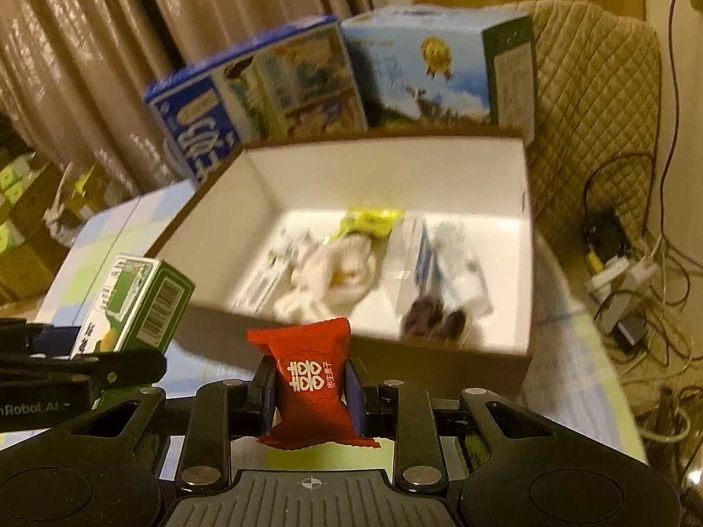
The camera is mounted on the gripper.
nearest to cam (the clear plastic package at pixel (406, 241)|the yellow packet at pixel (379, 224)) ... the clear plastic package
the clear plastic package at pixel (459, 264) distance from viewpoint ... 34.8 cm
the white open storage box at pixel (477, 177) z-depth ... 36.8 cm
